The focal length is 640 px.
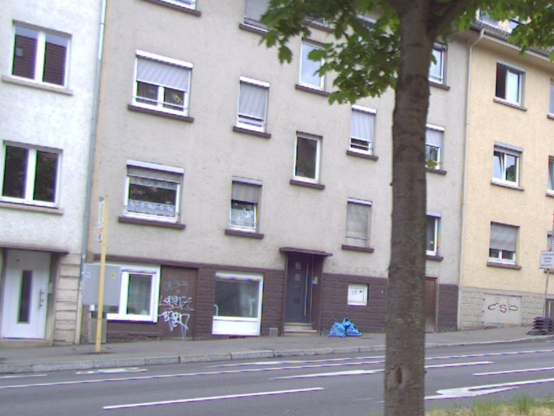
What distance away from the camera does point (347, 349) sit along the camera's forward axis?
51.3ft

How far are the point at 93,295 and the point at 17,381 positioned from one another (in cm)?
502

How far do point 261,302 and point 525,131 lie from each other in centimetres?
1311

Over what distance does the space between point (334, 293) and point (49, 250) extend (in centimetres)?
845

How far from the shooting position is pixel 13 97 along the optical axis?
1701 cm

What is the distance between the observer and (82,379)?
10.4 m

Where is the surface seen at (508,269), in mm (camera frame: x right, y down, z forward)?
(8985, 2258, 23907)

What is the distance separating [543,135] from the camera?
25.4m

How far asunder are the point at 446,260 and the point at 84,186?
12.4 m

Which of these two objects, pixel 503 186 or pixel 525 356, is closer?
pixel 525 356

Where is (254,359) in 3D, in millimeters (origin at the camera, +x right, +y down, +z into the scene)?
(-432, 2950, 12905)

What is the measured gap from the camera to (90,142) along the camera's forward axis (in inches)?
697

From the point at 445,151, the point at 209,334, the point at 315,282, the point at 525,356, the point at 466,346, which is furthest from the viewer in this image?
the point at 445,151

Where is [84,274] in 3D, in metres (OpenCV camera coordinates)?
(-4.30, 1.47, 14.96)

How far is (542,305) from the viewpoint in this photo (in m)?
24.6

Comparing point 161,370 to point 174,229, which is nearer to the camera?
point 161,370

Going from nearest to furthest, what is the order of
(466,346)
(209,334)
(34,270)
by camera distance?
(466,346)
(34,270)
(209,334)

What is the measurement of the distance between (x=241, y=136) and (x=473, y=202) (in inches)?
367

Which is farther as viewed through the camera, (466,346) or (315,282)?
(315,282)

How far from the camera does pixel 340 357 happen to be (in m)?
12.9

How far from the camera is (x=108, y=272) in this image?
15164 mm

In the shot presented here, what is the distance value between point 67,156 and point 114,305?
12.9ft

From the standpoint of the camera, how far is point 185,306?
18.3m
